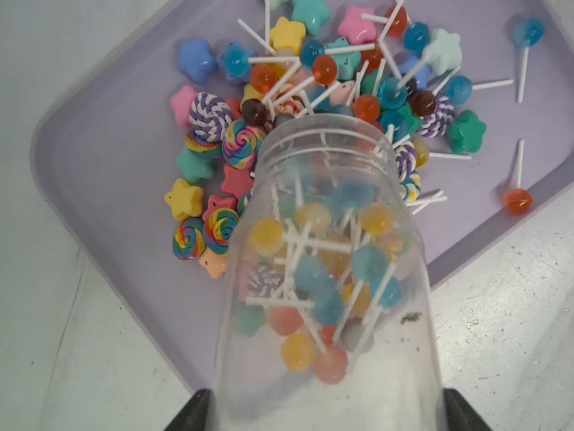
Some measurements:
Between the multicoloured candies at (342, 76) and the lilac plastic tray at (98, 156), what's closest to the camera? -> the multicoloured candies
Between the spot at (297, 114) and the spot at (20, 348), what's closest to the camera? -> the spot at (297, 114)
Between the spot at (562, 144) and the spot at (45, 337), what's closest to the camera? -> the spot at (562, 144)
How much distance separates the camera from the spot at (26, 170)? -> roughly 212 millimetres
